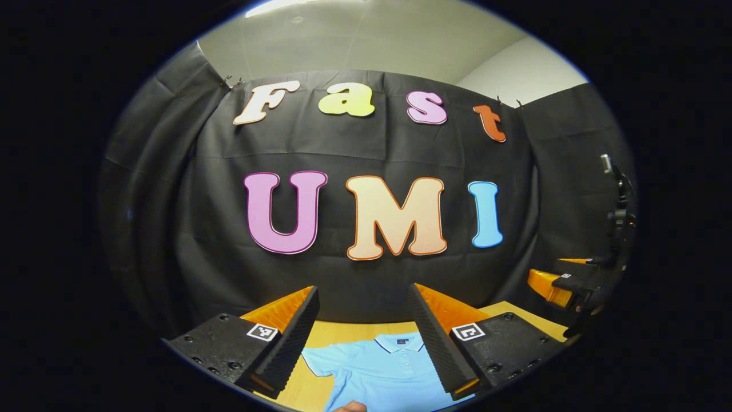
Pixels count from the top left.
Looking at this photo, is the wooden table at <343, 330> farther from the camera than the spot at pixel <310, 79>? True or false? False
So how far away from us is the spot at pixel <429, 222> in this picture? In centimetres, please. 56.0 cm
Find the distance between the spot at pixel <289, 175> and the camera. In centimetres, please. 56.9 cm
Can you tell if the spot at pixel <315, 248> is closer to the camera than the spot at pixel <438, 92>? True or false? True
Please report the distance between the lens and the spot at pixel <407, 324>. In centimetres, please. 52.2 cm
Give me the depth of the spot at pixel <386, 160>. In centimetres, please. 60.7 cm
Please give distance of the wooden table at <343, 330> from the spot at pixel <438, 92>. In centimetres, please. 123.9 cm
